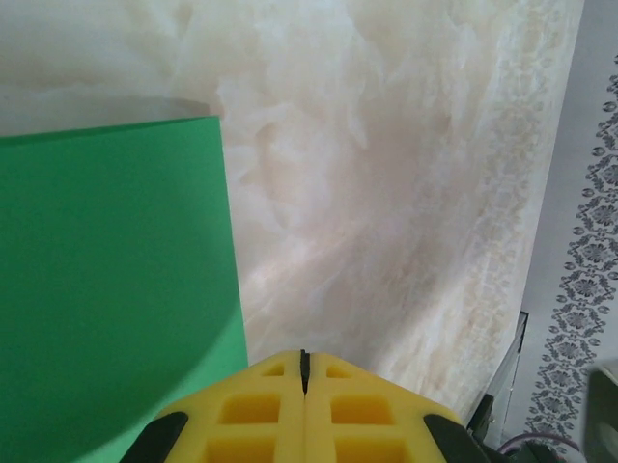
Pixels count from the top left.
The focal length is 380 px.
What's the hand-relative offset to the green paper near column 121, row 317?
=> 3.9 cm left, 2.1 cm up and 0.6 cm back.
